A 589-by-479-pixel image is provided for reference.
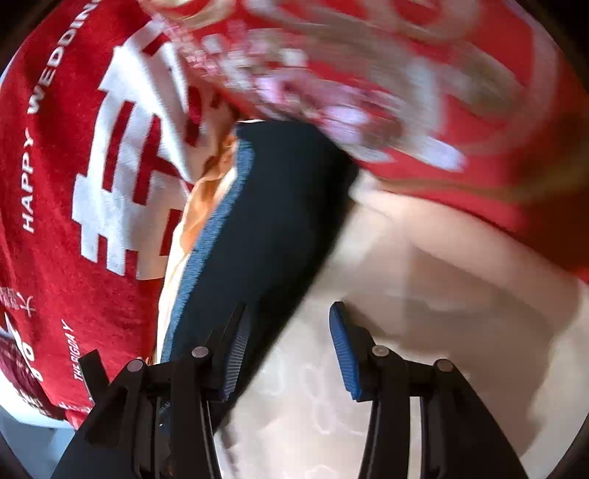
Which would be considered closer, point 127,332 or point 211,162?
point 211,162

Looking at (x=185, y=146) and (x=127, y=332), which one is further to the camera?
(x=127, y=332)

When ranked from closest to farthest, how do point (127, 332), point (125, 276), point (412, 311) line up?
point (412, 311)
point (125, 276)
point (127, 332)

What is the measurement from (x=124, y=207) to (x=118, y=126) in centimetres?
10.3

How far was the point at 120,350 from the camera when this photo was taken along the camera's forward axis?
33.9 cm

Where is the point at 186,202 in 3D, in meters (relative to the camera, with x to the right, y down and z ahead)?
(-0.135, -0.064, 0.272)

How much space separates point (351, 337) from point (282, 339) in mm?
73

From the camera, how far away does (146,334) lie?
0.350 m

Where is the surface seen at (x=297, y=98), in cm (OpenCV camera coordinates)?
(0.3, -5.6, 7.0)

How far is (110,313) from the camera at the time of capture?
0.959ft

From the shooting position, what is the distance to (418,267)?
9.3 centimetres

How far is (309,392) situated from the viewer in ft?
0.403

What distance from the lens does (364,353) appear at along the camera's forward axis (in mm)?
78

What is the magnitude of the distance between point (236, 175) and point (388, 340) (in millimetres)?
182

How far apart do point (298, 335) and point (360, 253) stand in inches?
2.57

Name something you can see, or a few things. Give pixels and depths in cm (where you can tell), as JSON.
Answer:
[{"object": "pants", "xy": [272, 228]}, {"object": "sheet", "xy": [423, 313], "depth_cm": 8.7}, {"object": "red flowered quilt", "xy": [405, 92]}]

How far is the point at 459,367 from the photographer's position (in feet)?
0.224

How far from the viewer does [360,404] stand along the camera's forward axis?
0.321 ft
